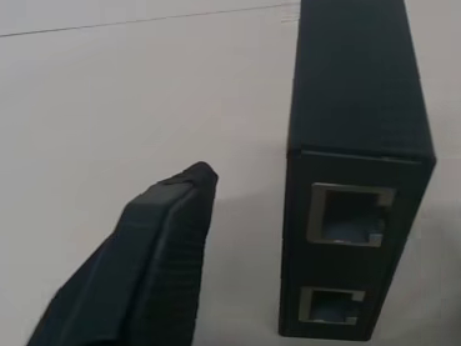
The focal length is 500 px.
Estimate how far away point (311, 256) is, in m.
0.080
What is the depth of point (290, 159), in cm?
6.7
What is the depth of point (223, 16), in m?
0.167
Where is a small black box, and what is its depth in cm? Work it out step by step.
Location: (354, 150)
Opposite edges: (286, 155), (434, 163)
Size in the image = sqrt((434 - 286)**2 + (163 - 155)**2) = 148 px
Real size ~ 2.0 cm
Distance from the camera = focal length * real size / size in the image = 500 * 2.0 / 148 = 6.8 cm
